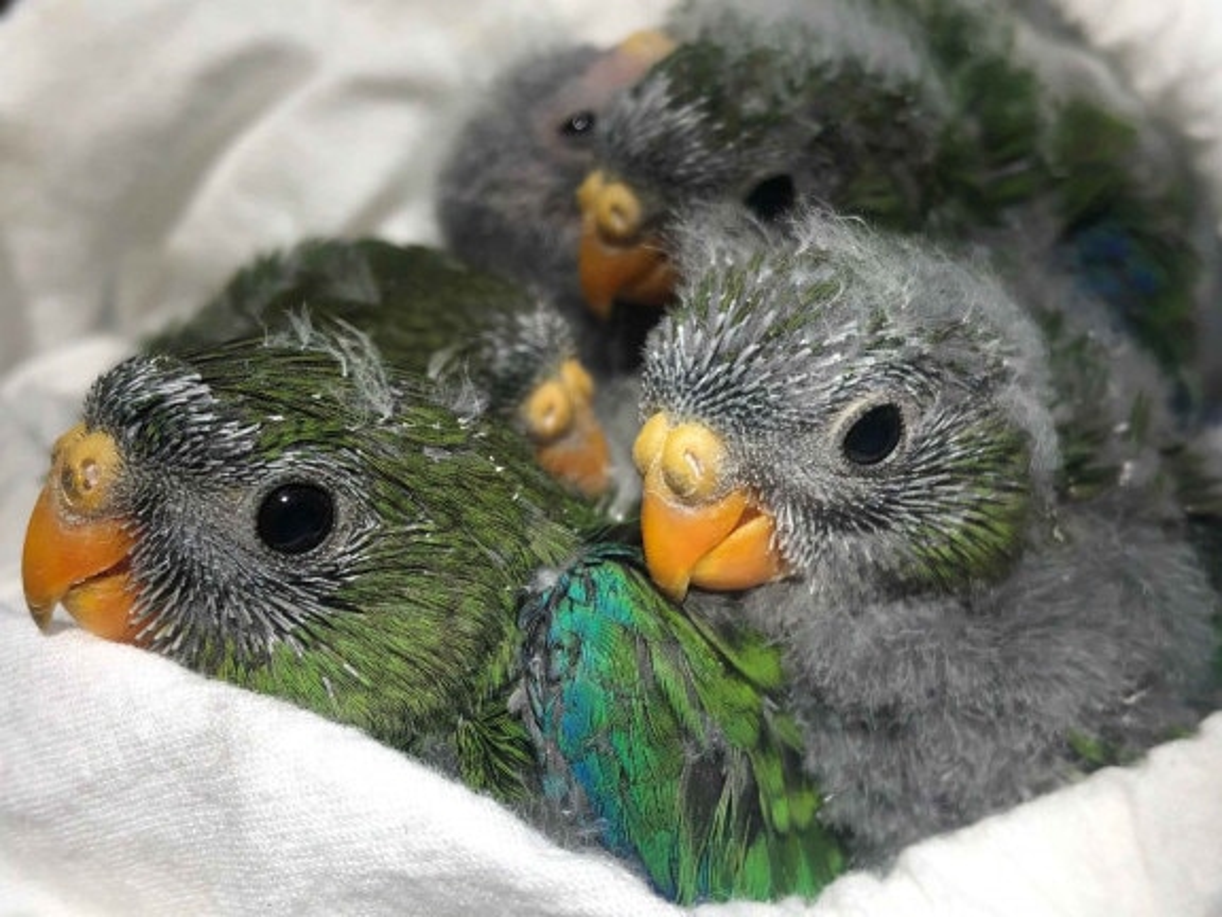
[request] What depth would a depth sensor at the camera report for the parrot chick at pixel (425, 603)? (Unit: mm) Digits only.
[reply] 175
[request] How far is the surface at (953, 196) from me, looking through this camera? (Unit: mm) Digits only.
[reply] 216
[request] Say the depth of the surface at (732, 676). (Unit: mm) Digits only.
[reply] 184
[request] Can you tell how far the surface at (1093, 559) is from the camera? (Unit: mm) Digits only.
[reply] 192
[request] Camera distance of the surface at (711, 417)? (Unit: mm) Digits only.
[reply] 175
[request] If I drew a straight line from the surface at (711, 417) to the parrot chick at pixel (425, 603), how long would it be? (Unit: mm) Digits only.
[reply] 29
[request] Estimate, in the real 3D scene, the distance from the surface at (732, 676) to the surface at (953, 196). (Unit: mm) Digits only.
[reply] 63
